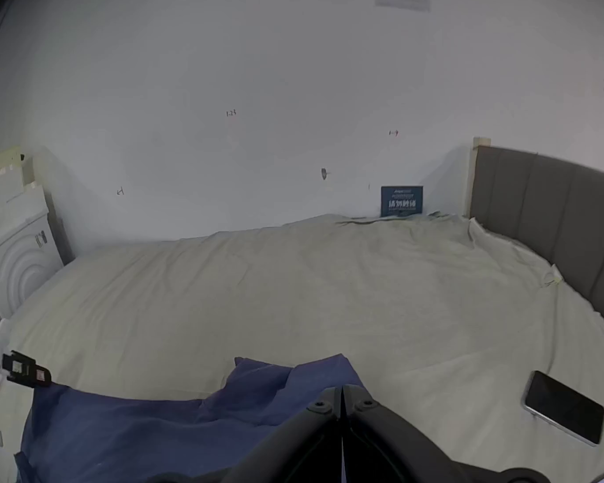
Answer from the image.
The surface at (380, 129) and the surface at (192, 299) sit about 840 millimetres from each other.
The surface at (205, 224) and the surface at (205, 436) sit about 924 millimetres from each other.
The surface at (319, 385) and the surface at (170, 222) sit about 1047 millimetres from each other.
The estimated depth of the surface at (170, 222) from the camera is 1068 millimetres.
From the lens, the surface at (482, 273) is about 456 millimetres away.
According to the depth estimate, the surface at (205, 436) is 236 millimetres from the camera.
